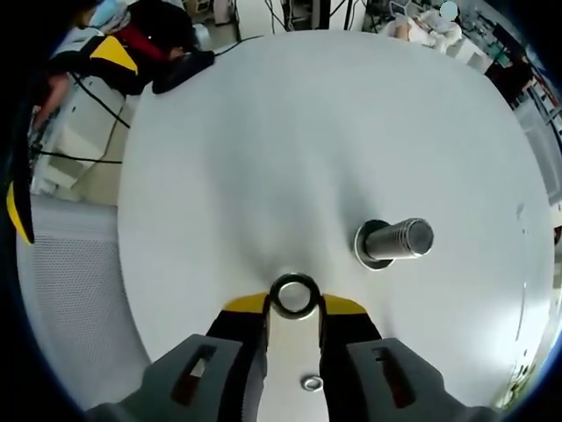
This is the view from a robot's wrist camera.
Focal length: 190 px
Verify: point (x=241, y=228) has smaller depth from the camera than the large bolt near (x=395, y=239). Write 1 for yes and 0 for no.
0
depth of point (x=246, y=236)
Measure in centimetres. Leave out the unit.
14.4
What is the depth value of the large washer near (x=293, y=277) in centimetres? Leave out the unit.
13.0
